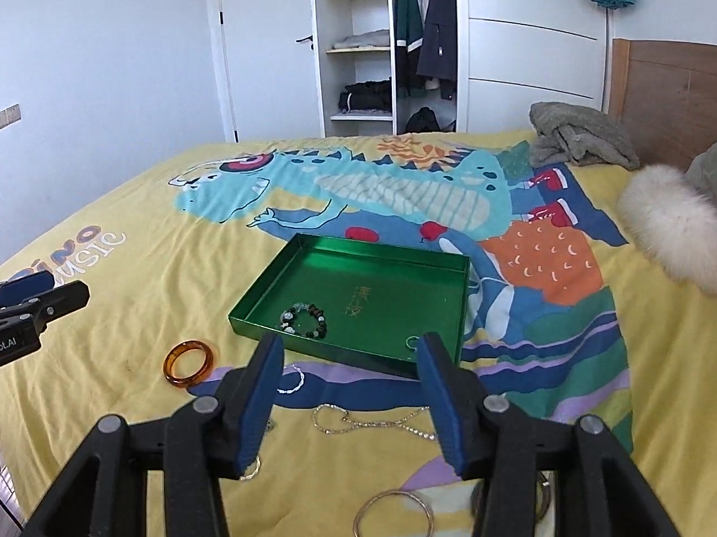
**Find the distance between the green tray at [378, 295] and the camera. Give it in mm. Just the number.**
497

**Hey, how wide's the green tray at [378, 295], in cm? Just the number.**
31.4

